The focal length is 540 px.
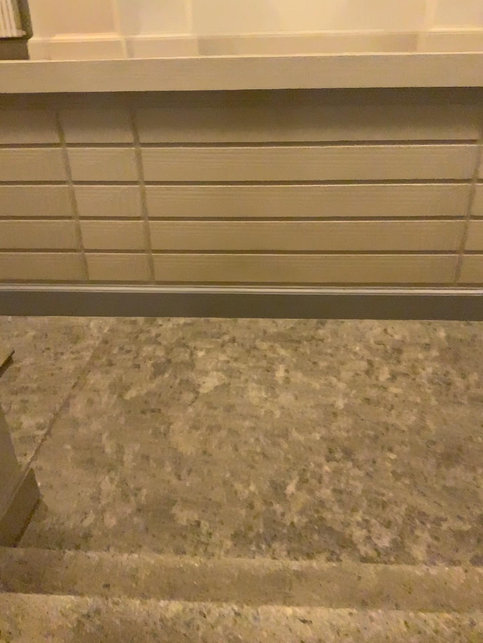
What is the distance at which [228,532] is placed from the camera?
2.76 m

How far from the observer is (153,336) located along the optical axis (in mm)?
4688

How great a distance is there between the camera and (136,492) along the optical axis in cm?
307

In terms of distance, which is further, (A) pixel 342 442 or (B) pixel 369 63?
(B) pixel 369 63

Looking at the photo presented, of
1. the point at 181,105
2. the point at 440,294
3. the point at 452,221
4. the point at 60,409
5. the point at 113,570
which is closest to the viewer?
the point at 113,570

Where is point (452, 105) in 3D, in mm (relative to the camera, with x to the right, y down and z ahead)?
(1611, -1588, 4062)

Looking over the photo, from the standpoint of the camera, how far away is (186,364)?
4285mm

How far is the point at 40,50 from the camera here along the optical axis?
4055mm

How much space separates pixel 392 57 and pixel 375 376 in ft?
7.85

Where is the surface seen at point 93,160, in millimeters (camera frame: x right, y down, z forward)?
(-1212, -1267, 4406)

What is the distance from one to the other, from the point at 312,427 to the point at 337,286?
165 cm

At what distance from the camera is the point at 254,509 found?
2939mm

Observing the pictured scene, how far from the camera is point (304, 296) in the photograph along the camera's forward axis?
4879 millimetres

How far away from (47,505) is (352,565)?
1683 mm

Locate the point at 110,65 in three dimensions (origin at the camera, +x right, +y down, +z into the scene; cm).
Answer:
(-96, -186, 398)

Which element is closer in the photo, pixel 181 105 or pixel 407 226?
pixel 181 105

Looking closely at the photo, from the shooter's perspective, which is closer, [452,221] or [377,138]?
[377,138]

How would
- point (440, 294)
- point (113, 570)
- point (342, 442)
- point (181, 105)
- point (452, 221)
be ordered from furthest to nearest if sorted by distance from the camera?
1. point (440, 294)
2. point (452, 221)
3. point (181, 105)
4. point (342, 442)
5. point (113, 570)

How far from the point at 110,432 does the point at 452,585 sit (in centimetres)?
219

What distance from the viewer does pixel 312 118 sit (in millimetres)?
4172

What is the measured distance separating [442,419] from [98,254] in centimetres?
315

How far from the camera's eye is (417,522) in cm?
284

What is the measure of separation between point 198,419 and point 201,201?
1.89 m
